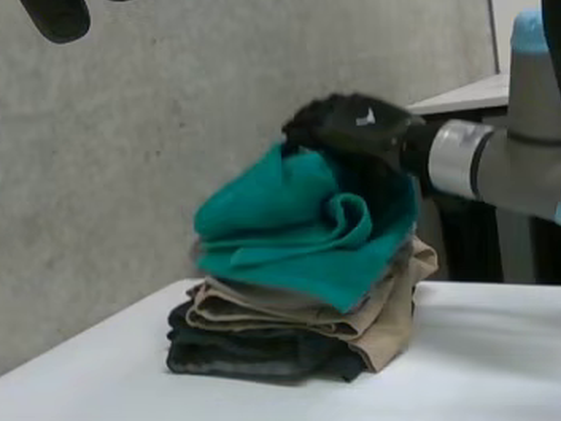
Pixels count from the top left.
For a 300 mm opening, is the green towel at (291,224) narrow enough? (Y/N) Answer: Y
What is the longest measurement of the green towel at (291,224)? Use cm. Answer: My estimate is 19 cm.
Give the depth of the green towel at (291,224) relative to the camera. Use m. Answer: Maybe 0.61 m.
